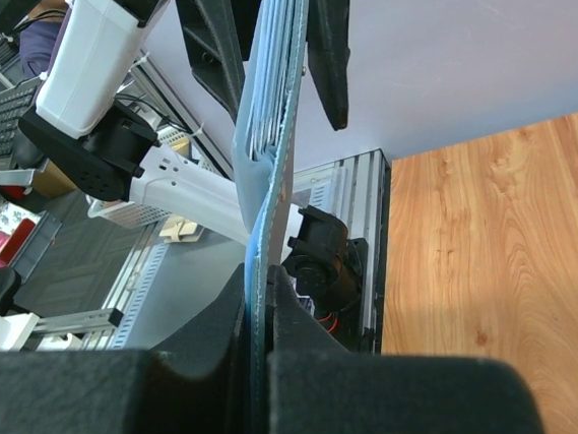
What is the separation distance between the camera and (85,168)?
0.451 metres

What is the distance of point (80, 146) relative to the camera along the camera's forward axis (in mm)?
441

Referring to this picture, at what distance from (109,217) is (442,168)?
0.737 m

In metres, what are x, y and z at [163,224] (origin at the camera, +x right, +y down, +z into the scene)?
(-0.290, 0.016, 0.999)

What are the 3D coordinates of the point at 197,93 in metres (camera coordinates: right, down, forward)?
(-0.162, -0.220, 0.770)

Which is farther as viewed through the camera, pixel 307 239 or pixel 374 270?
pixel 374 270

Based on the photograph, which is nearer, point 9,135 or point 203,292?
point 9,135

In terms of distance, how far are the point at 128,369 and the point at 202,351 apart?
4.5 centimetres

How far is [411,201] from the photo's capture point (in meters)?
0.671

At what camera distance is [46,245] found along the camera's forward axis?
3.368m

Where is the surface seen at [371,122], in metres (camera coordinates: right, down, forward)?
(0.142, -0.163, 0.756)

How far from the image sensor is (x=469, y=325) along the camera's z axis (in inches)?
19.66

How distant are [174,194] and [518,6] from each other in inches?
19.99

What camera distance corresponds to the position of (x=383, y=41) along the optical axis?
648 millimetres

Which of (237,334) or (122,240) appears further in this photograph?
(122,240)

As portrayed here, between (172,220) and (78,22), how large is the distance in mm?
627

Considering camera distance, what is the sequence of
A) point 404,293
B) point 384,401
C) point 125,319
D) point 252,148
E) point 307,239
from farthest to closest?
point 125,319
point 404,293
point 307,239
point 252,148
point 384,401

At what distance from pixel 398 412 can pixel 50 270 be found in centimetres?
354.3

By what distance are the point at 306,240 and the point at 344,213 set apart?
0.229 meters

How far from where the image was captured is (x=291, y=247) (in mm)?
503

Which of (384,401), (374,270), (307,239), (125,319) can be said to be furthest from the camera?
(125,319)

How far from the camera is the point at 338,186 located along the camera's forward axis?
782 millimetres

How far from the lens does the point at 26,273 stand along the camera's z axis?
3.183 metres
